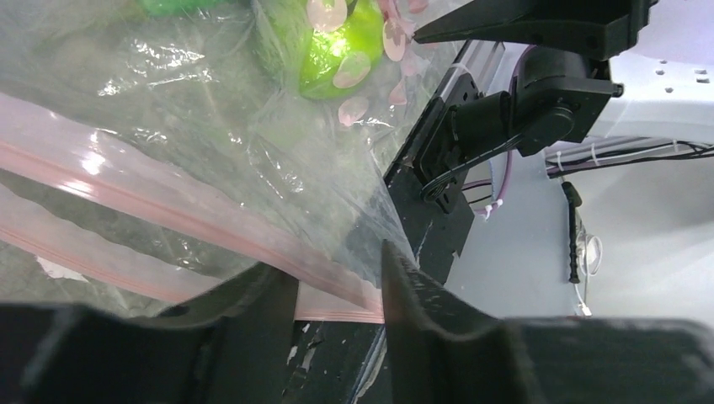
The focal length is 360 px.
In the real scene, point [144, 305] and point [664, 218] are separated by 1101 mm, point to point.
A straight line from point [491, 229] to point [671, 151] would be 353 mm long.
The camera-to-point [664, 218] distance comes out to 871 mm.
